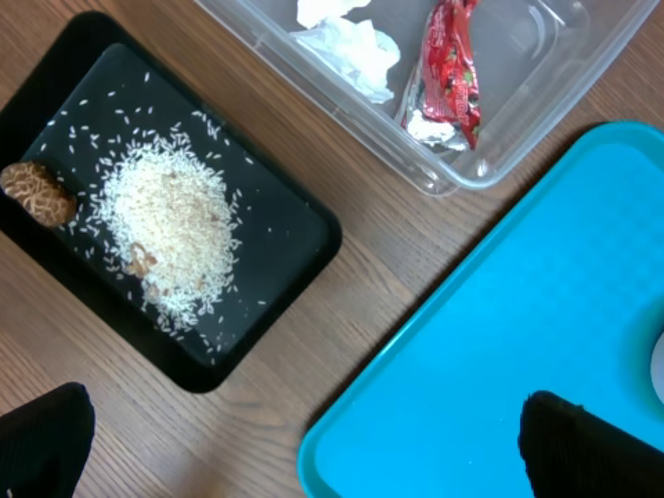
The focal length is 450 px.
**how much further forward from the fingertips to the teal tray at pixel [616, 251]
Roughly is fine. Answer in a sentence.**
The remaining forward travel before the fingers are even with the teal tray at pixel [616, 251] is 264 mm.

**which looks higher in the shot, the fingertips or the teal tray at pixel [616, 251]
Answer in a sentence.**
The teal tray at pixel [616, 251] is higher in the shot.

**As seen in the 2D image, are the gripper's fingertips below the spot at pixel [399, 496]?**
No.

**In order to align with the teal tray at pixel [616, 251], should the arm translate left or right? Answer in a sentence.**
From the hand's current position, the teal tray at pixel [616, 251] is to the right.

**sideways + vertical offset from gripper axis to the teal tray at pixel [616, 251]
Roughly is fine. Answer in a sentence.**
To center the teal tray at pixel [616, 251] on the tool axis, the gripper moves 256 mm to the right and 91 mm down.

